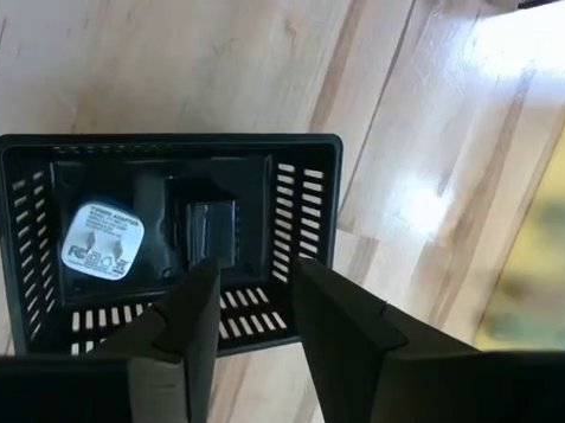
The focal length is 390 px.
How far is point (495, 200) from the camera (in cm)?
31.6
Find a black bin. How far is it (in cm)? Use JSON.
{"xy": [18, 238], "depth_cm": 16.1}
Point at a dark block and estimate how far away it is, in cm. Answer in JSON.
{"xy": [207, 229], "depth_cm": 21.3}
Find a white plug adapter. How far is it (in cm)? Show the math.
Position in the image: (102, 241)
Endpoints: (69, 230), (137, 253)
Size in pixels = √((137 − 69)² + (253 − 230)²) = 72 px
True size ≈ 3.3 cm
Distance from the camera = focal length × true size / size in pixels = 390 × 3.3 / 72 = 17.9 cm
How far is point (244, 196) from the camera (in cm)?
24.1
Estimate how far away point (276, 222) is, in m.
0.244
